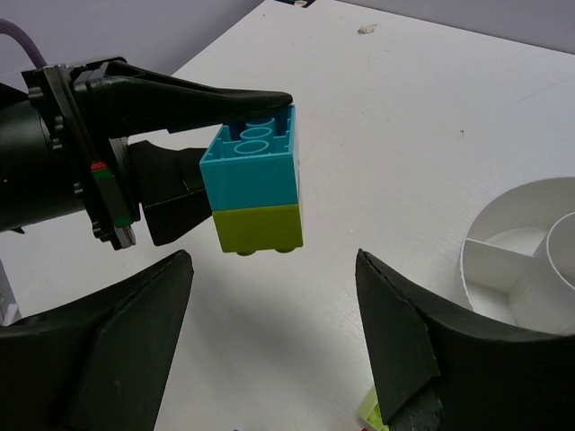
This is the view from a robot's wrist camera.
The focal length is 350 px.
Operator: Would a person facing the camera need to reach to their left to get the white divided dish at [516, 271]?
Robot: yes
Operator: Taking the top-left corner as the origin, which would have the minimum y pixel coordinate, the lime green lego at [248, 231] or the cyan lego at [248, 165]?
Robot: the cyan lego
Operator: If x were measured leftward from the right edge, which of the white divided dish at [516, 271] and the image centre would have the higher x, the object or the centre?
Robot: the centre
